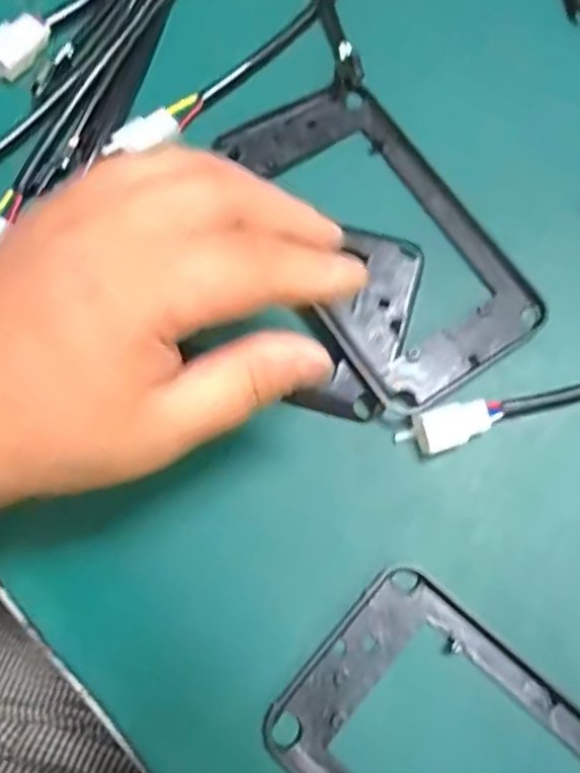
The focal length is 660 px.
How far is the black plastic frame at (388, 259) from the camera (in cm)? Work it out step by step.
Edge pixels: (269, 112), (479, 374)
Actual size ≈ 15.4 cm
Size in pixels = √((479 − 269)² + (374 − 112)²) = 336 px
Depth = focal length × actual size ÷ size in pixels = 660 × 15.4 ÷ 336 = 30.2 cm
